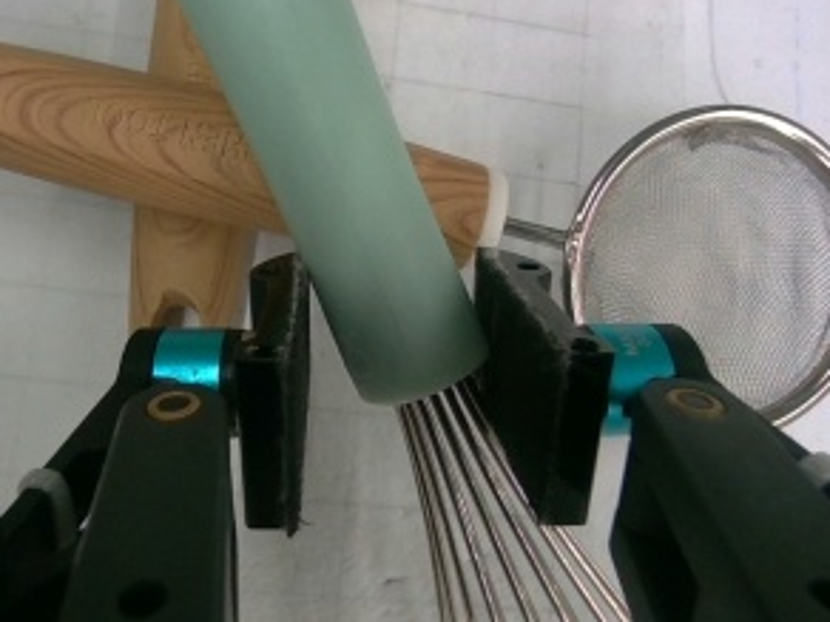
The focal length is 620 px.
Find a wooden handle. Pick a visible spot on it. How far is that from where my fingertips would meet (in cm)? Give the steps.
Where the fingertips would meet: pixel (379, 315), depth: about 11.2 cm
Wooden handle: pixel (117, 132), depth: about 10.1 cm
Ahead = object depth - fingertip depth = 10.1 - 11.2 = -1.1 cm
Right of the fingertips: about -4.4 cm
Down from the fingertips: about -3.1 cm
Distance = sqrt(ahead^2 + right^2 + down^2) = sqrt((-1.1)^2 + (-4.4)^2 + (-3.1)^2) = 5.5 cm
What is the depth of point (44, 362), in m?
0.130
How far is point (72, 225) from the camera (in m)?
0.134
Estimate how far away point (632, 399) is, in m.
0.073
